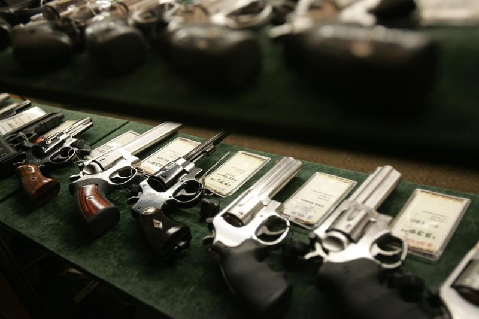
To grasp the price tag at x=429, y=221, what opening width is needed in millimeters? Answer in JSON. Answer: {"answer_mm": 76}
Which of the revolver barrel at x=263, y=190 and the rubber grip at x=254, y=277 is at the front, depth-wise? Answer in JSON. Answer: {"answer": "rubber grip"}
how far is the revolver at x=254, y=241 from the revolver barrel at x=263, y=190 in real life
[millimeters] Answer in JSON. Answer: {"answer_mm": 113}
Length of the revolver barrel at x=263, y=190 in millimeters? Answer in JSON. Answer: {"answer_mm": 126}
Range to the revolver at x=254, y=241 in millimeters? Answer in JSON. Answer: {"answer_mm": 783}
